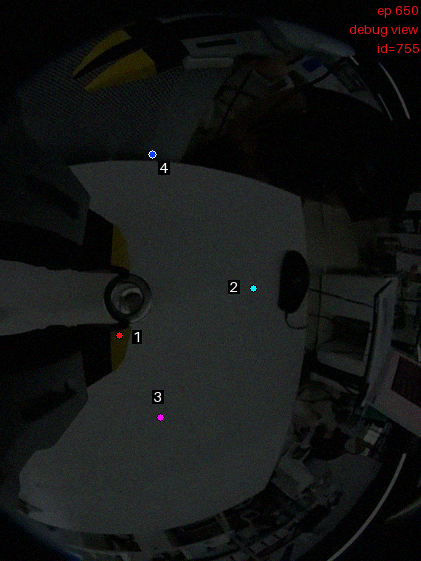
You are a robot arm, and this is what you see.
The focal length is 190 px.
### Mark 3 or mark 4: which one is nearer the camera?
Mark 4

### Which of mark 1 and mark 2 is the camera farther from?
Mark 2

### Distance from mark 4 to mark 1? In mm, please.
Approximately 238 millimetres

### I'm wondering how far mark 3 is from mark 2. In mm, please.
Approximately 252 millimetres

